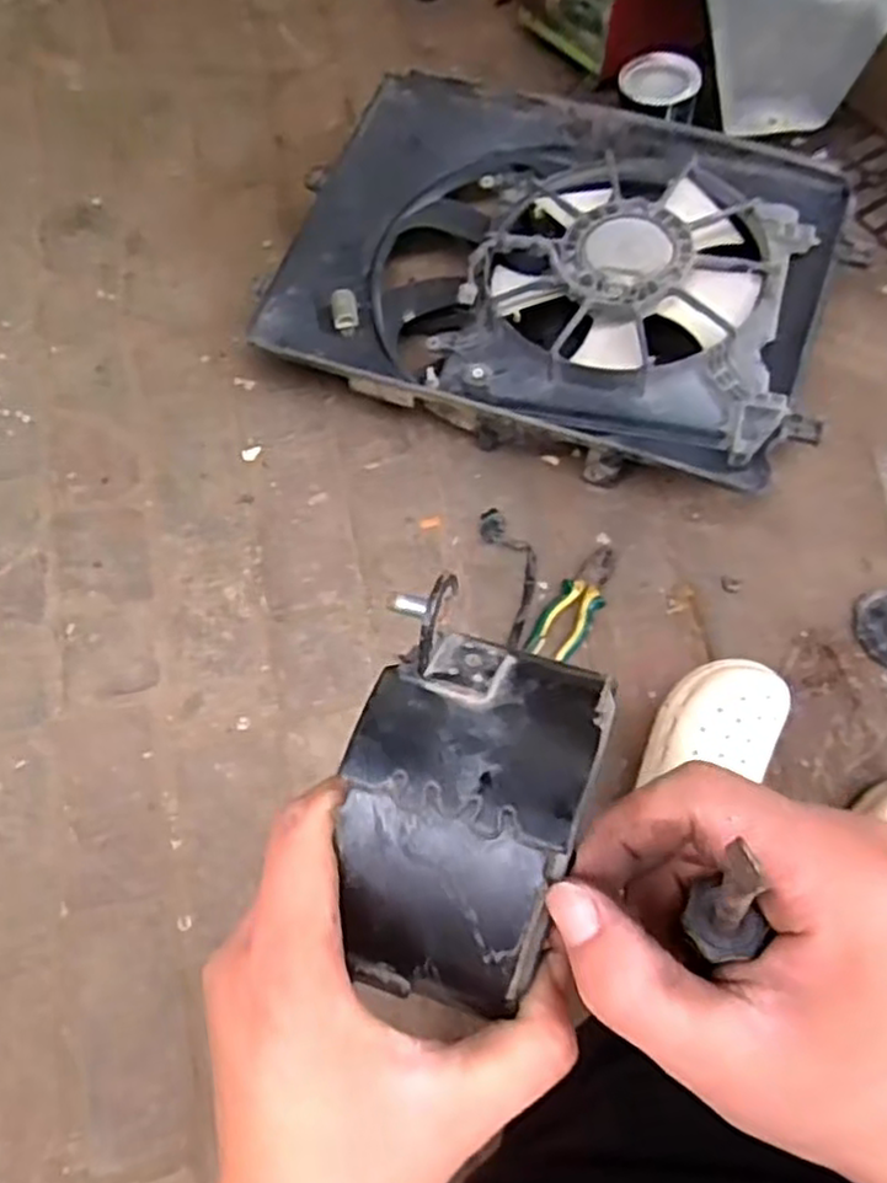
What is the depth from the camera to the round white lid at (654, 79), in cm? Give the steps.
Opposite edges: (616, 79), (702, 79)
Actual size across the view ≈ 11.4 cm
Size in pixels = 702 - 616 = 86 px
Focal length ≈ 850 px
Depth = focal length × actual size / size in pixels = 850 × 11.4 / 86 = 112.7 cm
